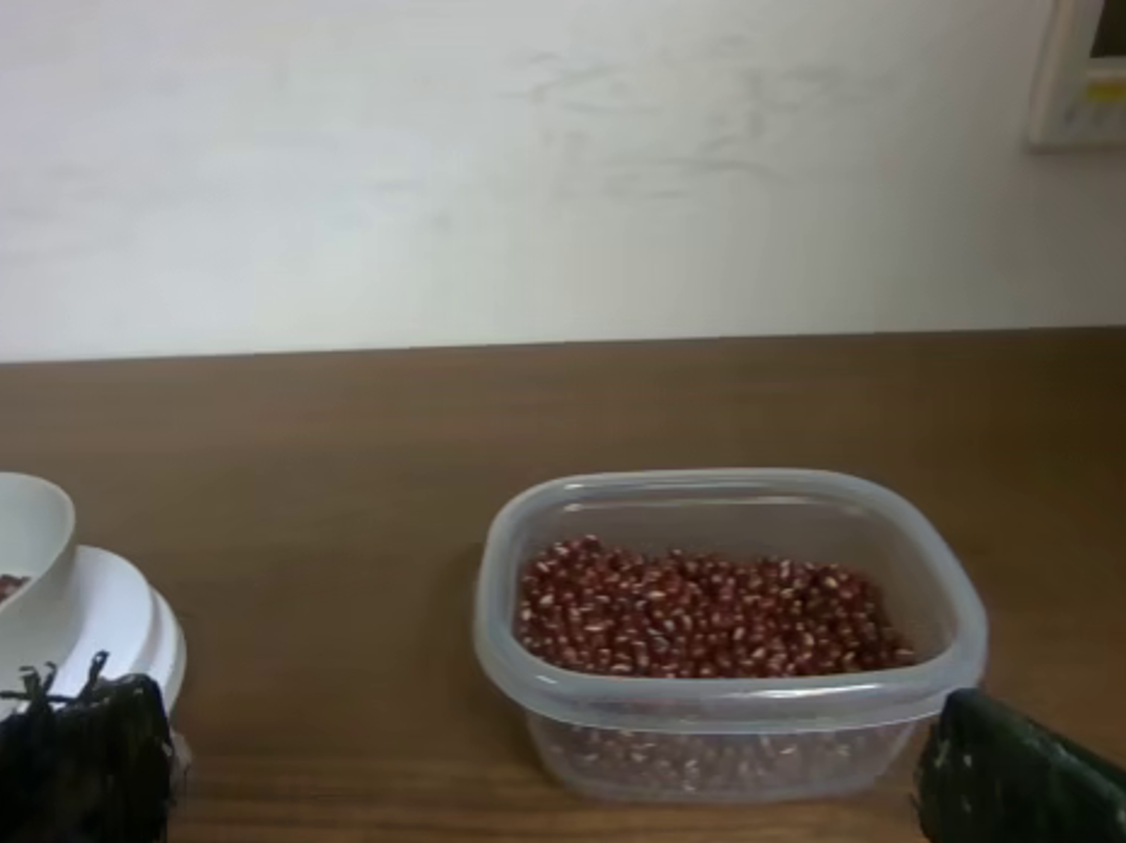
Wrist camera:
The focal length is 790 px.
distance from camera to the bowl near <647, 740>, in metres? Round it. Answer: 0.24 m
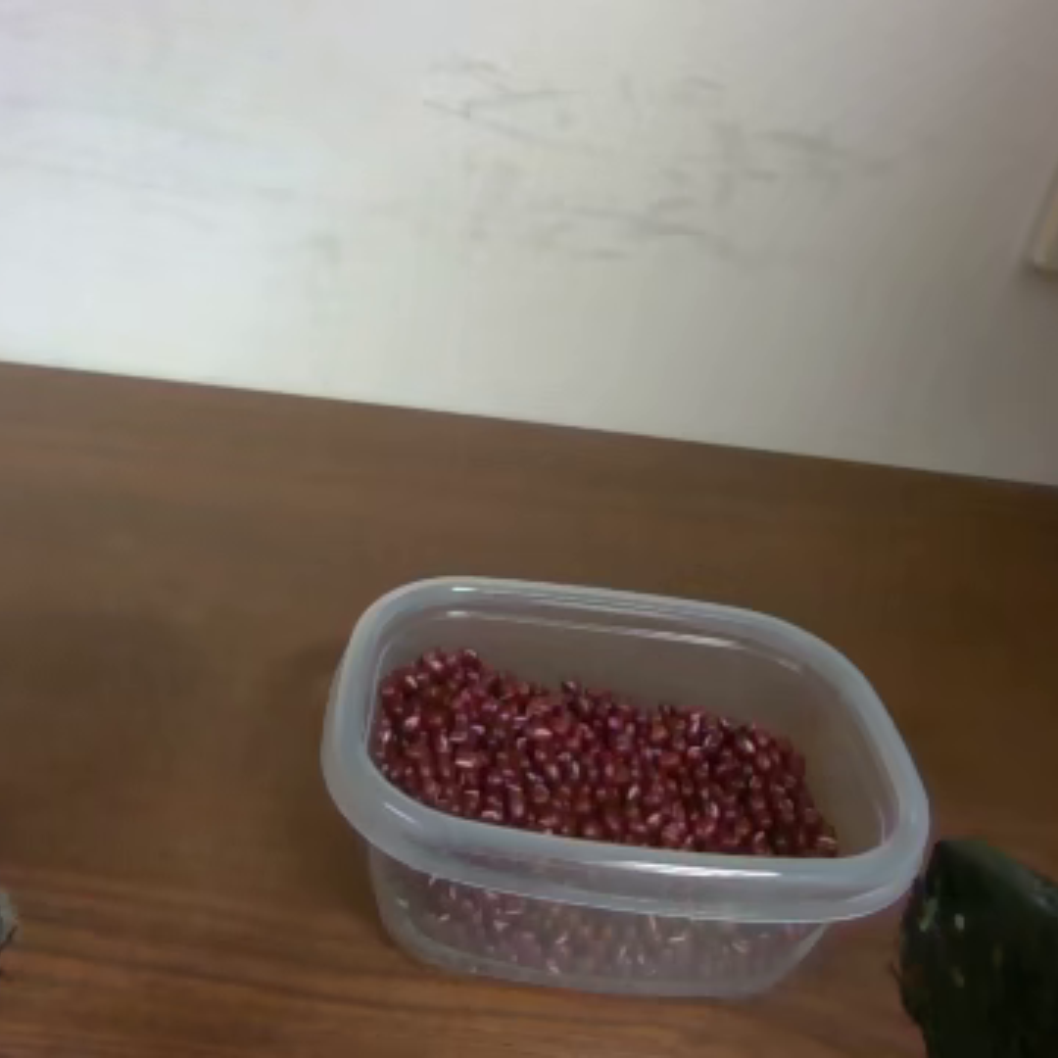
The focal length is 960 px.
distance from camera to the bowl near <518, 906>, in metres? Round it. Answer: 0.24 m
